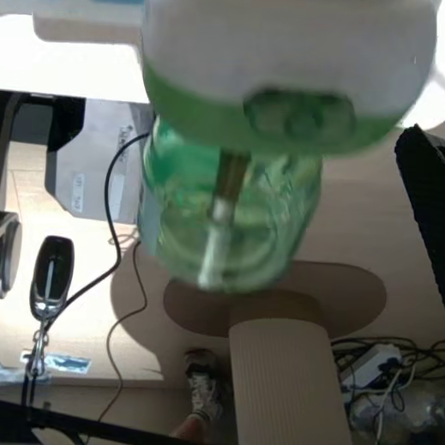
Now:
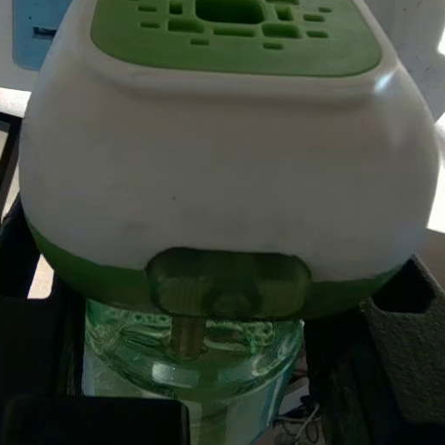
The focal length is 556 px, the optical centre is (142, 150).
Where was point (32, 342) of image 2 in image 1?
on the gripper
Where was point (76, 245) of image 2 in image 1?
on the gripper
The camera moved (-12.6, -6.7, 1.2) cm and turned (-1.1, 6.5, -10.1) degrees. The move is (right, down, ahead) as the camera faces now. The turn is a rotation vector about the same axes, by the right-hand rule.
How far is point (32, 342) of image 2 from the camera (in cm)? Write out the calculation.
Same point in image 1: it moves with the camera, so can't triangulate
Depth ≈ 7.4 cm
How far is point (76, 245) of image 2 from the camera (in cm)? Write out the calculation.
Same point in image 1: it moves with the camera, so can't triangulate
Depth ≈ 7.2 cm
